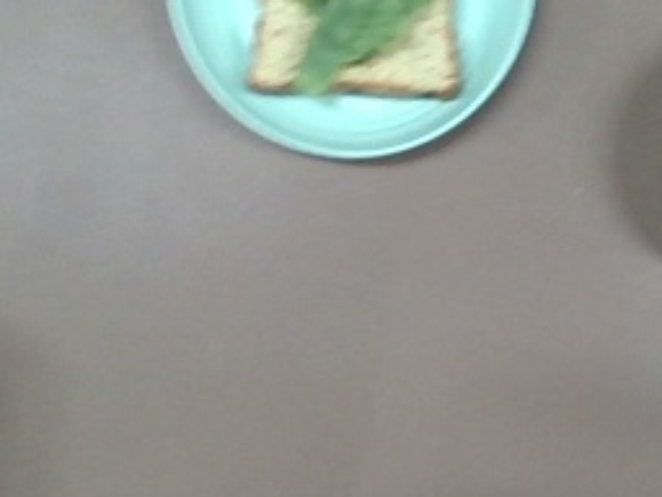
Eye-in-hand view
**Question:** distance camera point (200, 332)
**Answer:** 59.1cm

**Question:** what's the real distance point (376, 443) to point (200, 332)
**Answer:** 12.2cm

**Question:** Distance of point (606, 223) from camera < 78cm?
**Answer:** yes

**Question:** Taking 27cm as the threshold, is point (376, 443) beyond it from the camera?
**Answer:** yes

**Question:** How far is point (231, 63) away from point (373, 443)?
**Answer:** 23.2cm

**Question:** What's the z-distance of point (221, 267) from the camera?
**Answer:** 59.0cm

